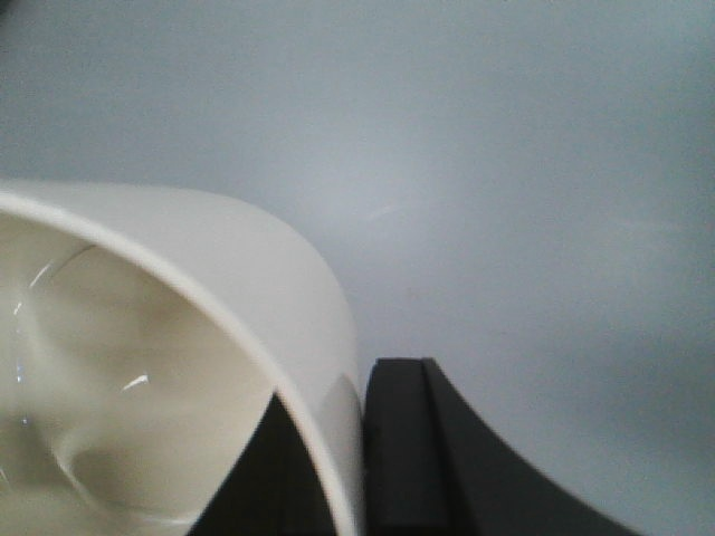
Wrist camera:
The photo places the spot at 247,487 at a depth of 0.074 metres.
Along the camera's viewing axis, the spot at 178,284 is 0.079 metres out.
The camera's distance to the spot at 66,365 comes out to 0.151 metres.
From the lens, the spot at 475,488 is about 0.072 metres away.
